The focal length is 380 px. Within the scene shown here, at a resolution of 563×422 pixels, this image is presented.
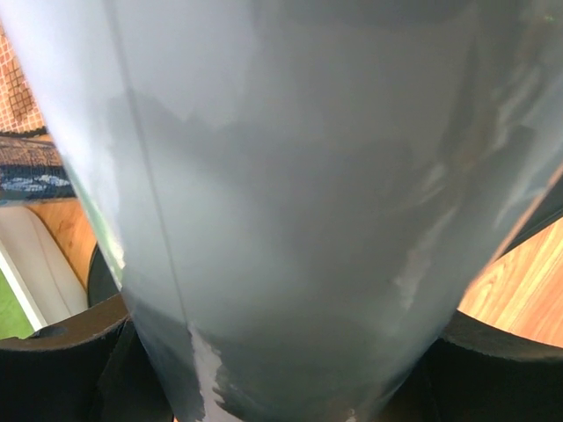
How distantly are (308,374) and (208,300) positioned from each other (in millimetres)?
22

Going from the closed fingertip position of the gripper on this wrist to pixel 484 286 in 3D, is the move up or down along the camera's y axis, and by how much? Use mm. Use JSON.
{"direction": "down", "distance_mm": 37}

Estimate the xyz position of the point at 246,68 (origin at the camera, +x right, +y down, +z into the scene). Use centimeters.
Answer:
(-0.4, -1.6, 4.3)

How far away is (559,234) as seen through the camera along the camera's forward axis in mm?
260

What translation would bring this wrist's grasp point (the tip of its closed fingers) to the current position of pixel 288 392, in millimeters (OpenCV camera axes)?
(3, 13, -82)

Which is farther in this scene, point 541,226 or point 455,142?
point 541,226

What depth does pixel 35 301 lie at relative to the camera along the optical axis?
33.0 cm

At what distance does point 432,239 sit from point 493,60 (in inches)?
0.91

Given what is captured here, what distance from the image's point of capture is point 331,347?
61 mm

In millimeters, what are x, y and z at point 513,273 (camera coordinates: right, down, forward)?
(166, 45, 272)

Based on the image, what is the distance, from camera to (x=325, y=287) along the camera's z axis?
0.054 metres

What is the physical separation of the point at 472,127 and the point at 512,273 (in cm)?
27.3

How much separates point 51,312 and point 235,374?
343 millimetres

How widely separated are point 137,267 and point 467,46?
2.13 inches

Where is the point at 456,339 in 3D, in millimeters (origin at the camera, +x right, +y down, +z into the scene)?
(33, 24, 71)

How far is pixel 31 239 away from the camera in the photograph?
0.373 m

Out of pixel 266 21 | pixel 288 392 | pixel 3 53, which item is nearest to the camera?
pixel 266 21

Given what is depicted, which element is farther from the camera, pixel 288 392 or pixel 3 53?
pixel 3 53

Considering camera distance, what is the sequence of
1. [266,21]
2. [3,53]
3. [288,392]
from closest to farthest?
1. [266,21]
2. [288,392]
3. [3,53]

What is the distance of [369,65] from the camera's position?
0.042m

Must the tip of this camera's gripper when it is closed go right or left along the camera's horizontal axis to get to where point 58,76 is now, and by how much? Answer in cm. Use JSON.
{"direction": "left", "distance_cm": 2.5}

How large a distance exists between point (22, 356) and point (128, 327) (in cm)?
4.9

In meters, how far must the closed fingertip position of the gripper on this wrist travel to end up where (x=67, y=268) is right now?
0.331

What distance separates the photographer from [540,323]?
0.269m

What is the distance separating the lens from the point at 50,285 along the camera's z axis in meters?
0.358

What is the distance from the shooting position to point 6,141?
0.892 ft

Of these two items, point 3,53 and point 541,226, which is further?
point 3,53
